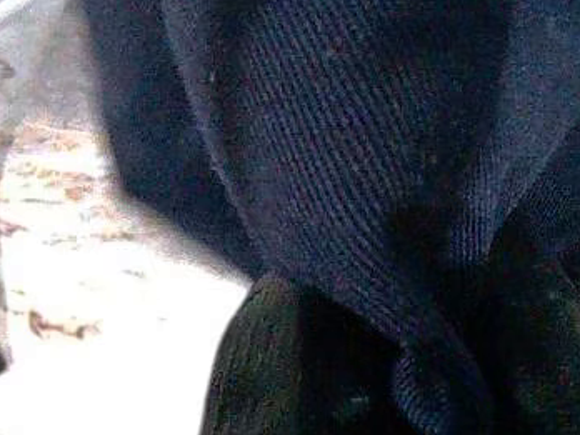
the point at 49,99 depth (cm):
94.2
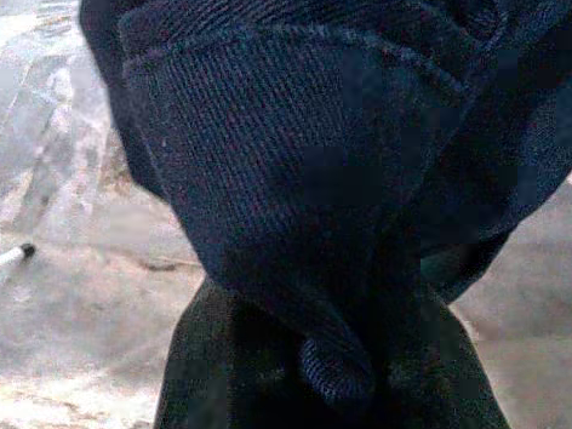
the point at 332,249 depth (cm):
6.0
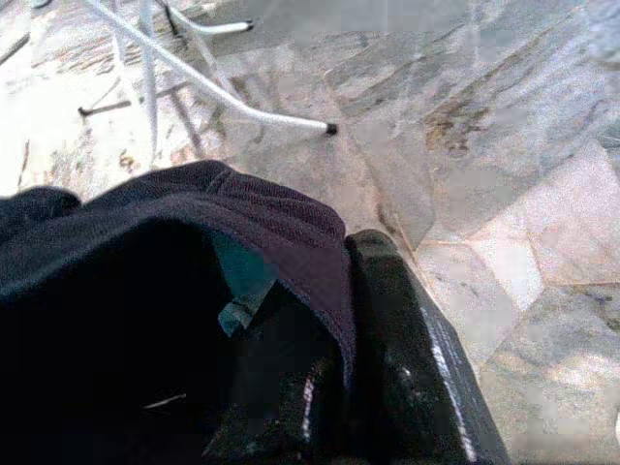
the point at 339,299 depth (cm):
6.1
